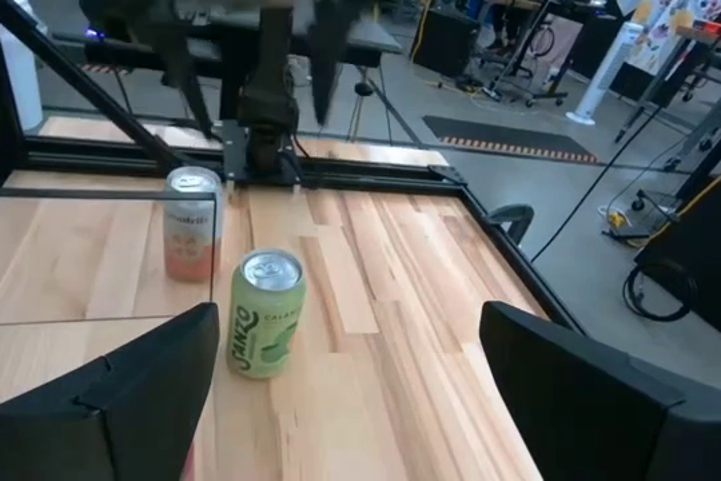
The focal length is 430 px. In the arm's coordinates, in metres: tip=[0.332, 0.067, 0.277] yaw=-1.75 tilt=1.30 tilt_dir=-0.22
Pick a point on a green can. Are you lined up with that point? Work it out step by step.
Green can: at (269, 281)
Going straight down, the gripper lands: below the image
Error right in the image ≈ -0.022 m
Error up in the image ≈ 0.195 m
Image right, in the arm's axes = (cos(yaw), sin(yaw)) = (cos(-1.75), sin(-1.75)) = (-0.178, -0.984)
Image up, in the arm's axes = (-sin(yaw), cos(yaw)) = (0.984, -0.178)
Move = error right × image right + error up × image up = -0.022 × (-0.178, -0.984) + 0.195 × (0.984, -0.178) = (0.196, -0.013) m
New position = tip + move = (0.332, 0.067) + (0.196, -0.013) = (0.528, 0.054) m
Length of the move = √(0.196² + (-0.013)²) = 0.196 m
Lined up (within 0.02 m)? 0.196 ≥ 0.02, so no
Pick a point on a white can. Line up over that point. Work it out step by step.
White can: at (191, 235)
Going straight down, the gripper lands: below the image
Error right in the image ≈ -0.110 m
Error up in the image ≈ 0.296 m
Image right, in the arm's axes = (cos(yaw), sin(yaw)) = (cos(-1.75), sin(-1.75)) = (-0.178, -0.984)
Image up, in the arm's axes = (-sin(yaw), cos(yaw)) = (0.984, -0.178)
Move = error right × image right + error up × image up = -0.110 × (-0.178, -0.984) + 0.296 × (0.984, -0.178) = (0.311, 0.056) m
New position = tip + move = (0.332, 0.067) + (0.311, 0.056) = (0.643, 0.123) m
Length of the move = √(0.311² + 0.056²) = 0.316 m
Lined up before moving (within 0.02 m)? 0.316 ≥ 0.02, so no
